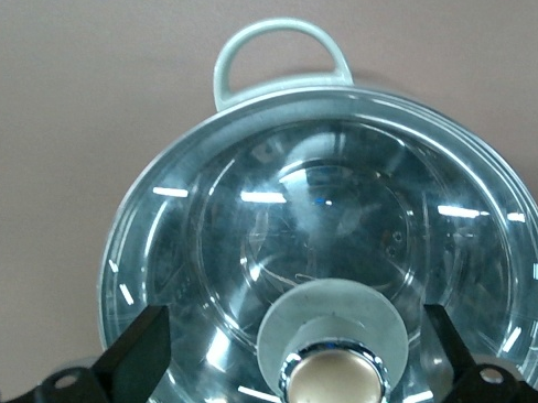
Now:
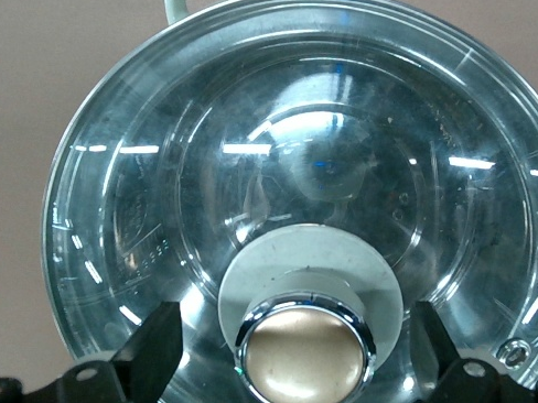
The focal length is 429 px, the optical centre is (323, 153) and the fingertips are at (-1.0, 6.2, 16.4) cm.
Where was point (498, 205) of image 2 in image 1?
[481, 249]
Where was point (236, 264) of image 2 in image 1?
[274, 310]
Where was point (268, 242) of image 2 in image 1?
[301, 293]
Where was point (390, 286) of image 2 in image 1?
[399, 329]
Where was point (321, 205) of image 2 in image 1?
[324, 244]
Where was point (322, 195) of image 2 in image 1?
[325, 235]
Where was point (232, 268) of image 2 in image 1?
[270, 313]
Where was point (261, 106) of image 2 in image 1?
[276, 160]
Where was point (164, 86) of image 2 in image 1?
[208, 154]
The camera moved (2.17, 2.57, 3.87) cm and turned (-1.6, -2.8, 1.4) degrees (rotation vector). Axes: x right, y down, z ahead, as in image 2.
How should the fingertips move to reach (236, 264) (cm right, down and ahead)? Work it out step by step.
In image 1: (274, 310)
Lens distortion: small
With the camera's turn undone = (274, 310) rotated by (1.6, 2.8, -1.4) degrees = (299, 297)
Shift in x = 299 − 236 = 63 px
Pixels from centre = 299 − 323 = -24 px
Depth = (focal length × move right − pixels from centre × move ahead) ÷ shift = (429 × 2.17 − (-24) × 3.87) ÷ 63 = (930.93 − (-92.88)) ÷ 63 = 1023.81 ÷ 63 = 16.3 cm
Right of the camera = (x − centre x) × depth ÷ focal length = (236 − 323) × 16.3 ÷ 429 = -3.3 cm
Down from the camera = (y − centre y) × depth ÷ focal length = (264 − 153) × 16.3 ÷ 429 = 4.2 cm
Offset = (right, down, depth) − fingertips = (-3.3, 4.2, 16.3) − (-1.0, 6.2, 16.4) = (-2.3, -2.0, -0.1) cm
Is that point where the fingertips would close? no
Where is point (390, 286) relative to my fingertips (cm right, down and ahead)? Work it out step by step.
In image 1: (399, 329)
Lens distortion: small
With the camera's turn undone = (399, 329) rotated by (1.6, 2.8, -1.4) degrees = (424, 315)
Shift in x = 424 − 390 = 34 px
Pixels from centre = 424 − 323 = 101 px
Depth = (focal length × move right − pixels from centre × move ahead) ÷ shift = (429 × 2.17 − 101 × 3.87) ÷ 34 = (930.93 − 390.87) ÷ 34 = 540.06 ÷ 34 = 15.9 cm
Right of the camera = (x − centre x) × depth ÷ focal length = (390 − 323) × 15.9 ÷ 429 = 2.5 cm
Down from the camera = (y − centre y) × depth ÷ focal length = (286 − 153) × 15.9 ÷ 429 = 4.9 cm
Offset = (right, down, depth) − fingertips = (2.5, 4.9, 15.9) − (-1.0, 6.2, 16.4) = (3.5, -1.3, -0.5) cm
Is that point where the fingertips would close? maybe
